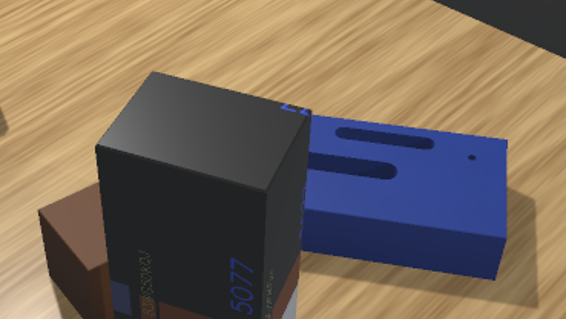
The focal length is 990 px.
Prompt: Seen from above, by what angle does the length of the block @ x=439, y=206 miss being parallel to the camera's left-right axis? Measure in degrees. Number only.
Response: 9

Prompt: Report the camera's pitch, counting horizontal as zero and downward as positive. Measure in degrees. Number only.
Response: 41

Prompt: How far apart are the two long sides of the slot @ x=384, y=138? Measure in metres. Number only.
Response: 0.012

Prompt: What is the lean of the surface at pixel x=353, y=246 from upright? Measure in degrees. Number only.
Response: 0

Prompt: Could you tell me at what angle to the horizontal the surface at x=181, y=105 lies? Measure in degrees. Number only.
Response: 0

